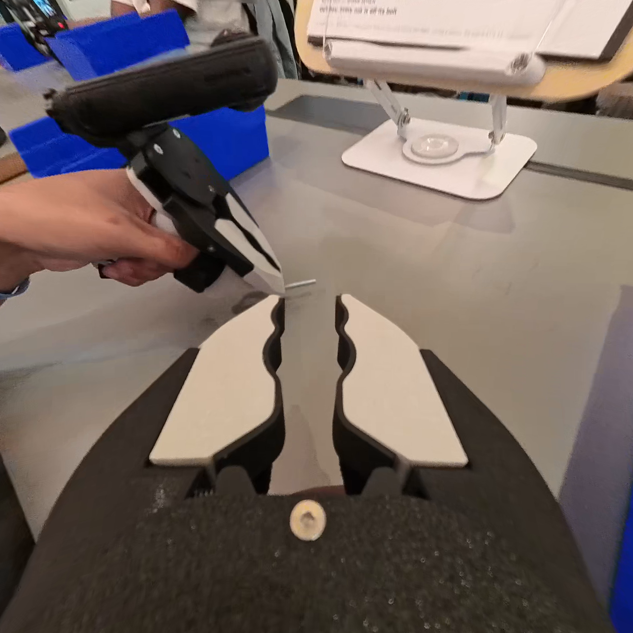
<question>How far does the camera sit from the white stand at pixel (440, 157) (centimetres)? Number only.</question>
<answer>39.6</answer>
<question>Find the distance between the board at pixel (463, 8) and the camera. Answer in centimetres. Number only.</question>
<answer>24.9</answer>
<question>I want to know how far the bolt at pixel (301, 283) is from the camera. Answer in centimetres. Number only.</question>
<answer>28.6</answer>
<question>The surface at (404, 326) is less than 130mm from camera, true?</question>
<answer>Nope.</answer>
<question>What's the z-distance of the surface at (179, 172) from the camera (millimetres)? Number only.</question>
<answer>183</answer>
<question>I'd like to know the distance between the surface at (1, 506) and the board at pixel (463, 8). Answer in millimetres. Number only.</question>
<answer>527</answer>
